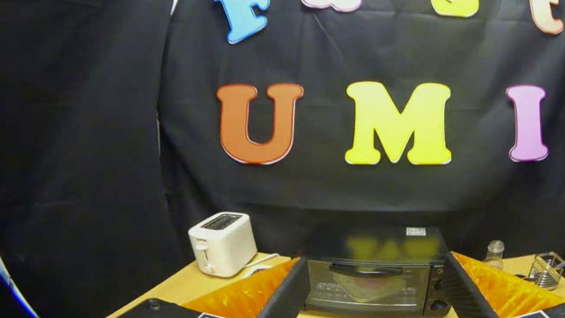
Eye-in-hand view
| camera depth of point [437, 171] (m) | 0.74 |
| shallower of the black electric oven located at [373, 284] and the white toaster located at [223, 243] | black electric oven |
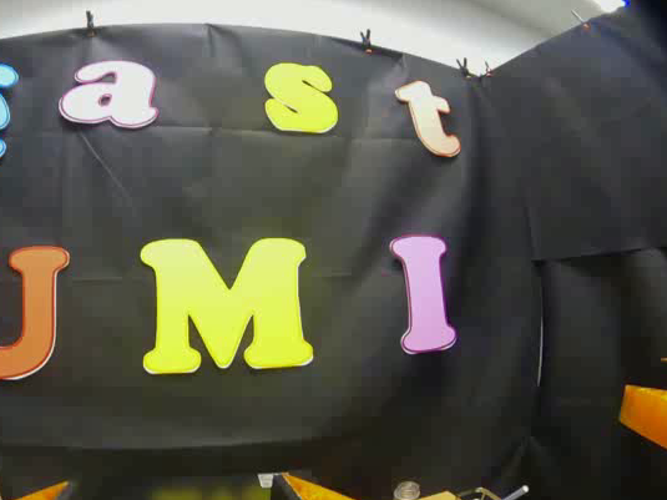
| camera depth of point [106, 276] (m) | 0.64 |
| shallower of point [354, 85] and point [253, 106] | point [253, 106] |
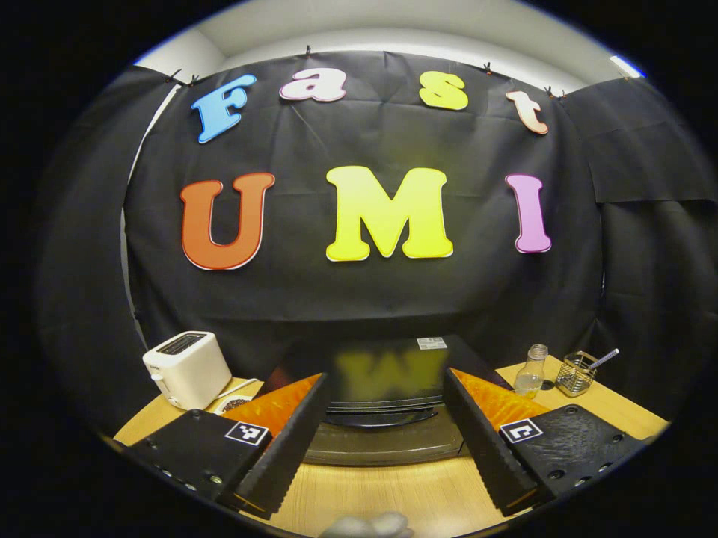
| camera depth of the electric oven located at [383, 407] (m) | 0.21 |
